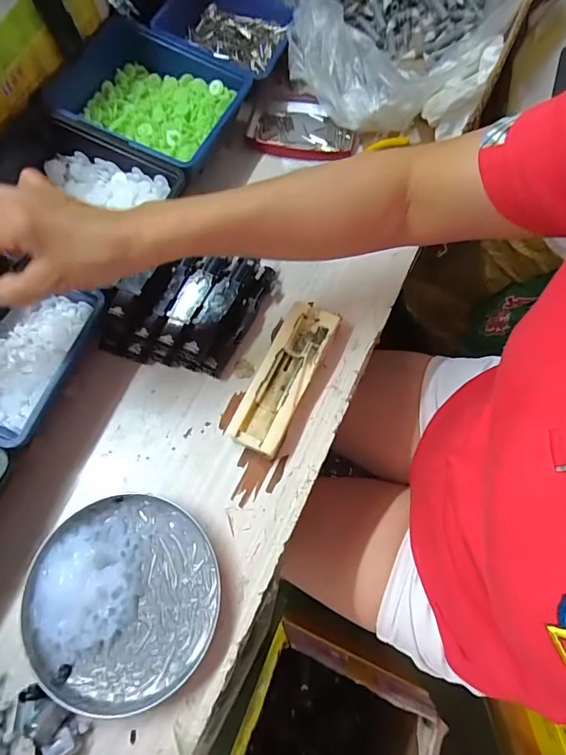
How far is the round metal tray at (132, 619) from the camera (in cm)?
32.8
